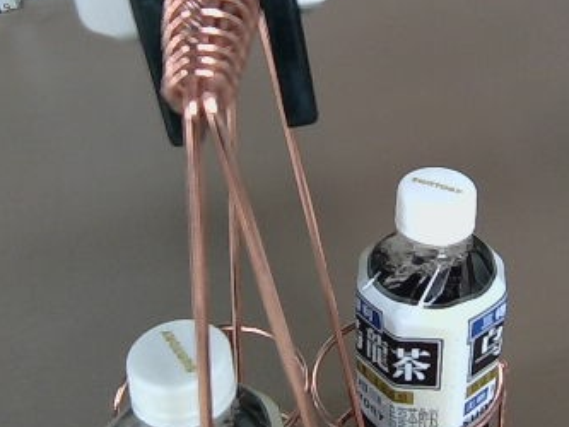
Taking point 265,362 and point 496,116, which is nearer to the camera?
point 265,362

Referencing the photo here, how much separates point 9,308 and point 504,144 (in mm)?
449

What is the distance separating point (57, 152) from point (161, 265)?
0.291 m

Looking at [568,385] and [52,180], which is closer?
[568,385]

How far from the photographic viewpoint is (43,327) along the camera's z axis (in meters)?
0.641

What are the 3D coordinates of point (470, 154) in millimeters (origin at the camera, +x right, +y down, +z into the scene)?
(170, -54, 709)

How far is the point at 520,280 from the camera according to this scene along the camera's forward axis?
0.555 meters

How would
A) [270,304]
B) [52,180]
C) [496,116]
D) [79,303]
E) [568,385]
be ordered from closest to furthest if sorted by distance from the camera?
1. [270,304]
2. [568,385]
3. [79,303]
4. [496,116]
5. [52,180]

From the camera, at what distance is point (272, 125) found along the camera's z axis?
2.757ft

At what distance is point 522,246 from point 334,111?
312mm

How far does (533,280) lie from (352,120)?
0.315m

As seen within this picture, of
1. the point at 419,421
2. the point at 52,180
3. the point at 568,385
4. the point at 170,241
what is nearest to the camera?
the point at 419,421

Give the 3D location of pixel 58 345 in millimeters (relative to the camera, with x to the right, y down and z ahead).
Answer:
(-167, 99, 616)

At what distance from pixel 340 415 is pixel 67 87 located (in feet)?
2.307

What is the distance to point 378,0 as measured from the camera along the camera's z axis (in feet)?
3.557

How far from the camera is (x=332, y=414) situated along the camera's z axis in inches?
19.60

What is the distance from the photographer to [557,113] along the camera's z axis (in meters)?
0.734

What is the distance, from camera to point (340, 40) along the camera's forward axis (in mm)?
995

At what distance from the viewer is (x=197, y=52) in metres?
0.147

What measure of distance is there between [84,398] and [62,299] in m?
0.125

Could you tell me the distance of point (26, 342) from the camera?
24.76 inches

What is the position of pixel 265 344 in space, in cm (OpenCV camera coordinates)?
(-1.3, 9.2, 56.5)
